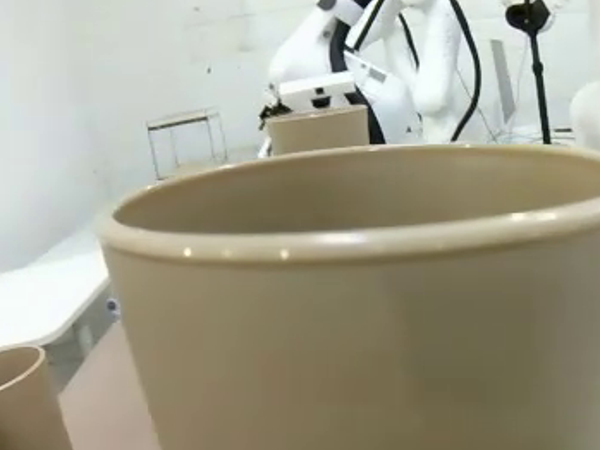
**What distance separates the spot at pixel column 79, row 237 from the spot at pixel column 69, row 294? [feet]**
4.0 feet

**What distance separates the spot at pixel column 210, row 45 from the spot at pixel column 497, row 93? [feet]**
5.2 feet

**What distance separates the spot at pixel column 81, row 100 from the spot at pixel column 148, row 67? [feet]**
1.4 feet

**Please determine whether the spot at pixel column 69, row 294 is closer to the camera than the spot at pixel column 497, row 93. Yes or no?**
yes

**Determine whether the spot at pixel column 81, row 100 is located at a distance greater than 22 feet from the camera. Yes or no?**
no

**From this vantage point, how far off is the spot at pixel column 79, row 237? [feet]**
7.8 feet

